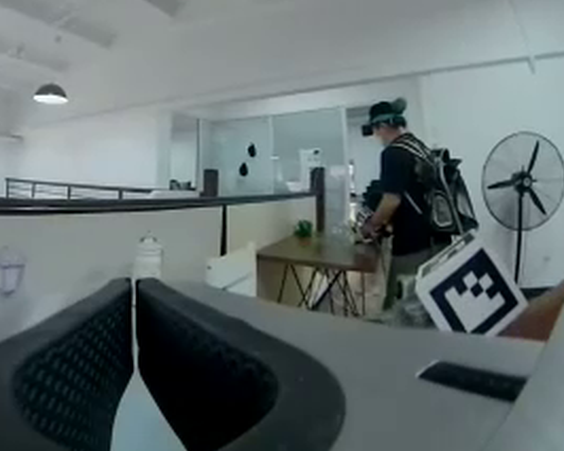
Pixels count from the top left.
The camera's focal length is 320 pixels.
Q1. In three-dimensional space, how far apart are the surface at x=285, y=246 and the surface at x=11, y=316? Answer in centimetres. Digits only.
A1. 150.5

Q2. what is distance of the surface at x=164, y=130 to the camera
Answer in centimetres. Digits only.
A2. 437.3

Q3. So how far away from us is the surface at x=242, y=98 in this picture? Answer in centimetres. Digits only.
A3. 399.7

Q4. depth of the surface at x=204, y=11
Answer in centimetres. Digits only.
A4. 372.2

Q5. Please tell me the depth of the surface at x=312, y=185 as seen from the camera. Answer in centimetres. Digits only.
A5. 368.3

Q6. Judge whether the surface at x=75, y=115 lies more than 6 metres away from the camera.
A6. no

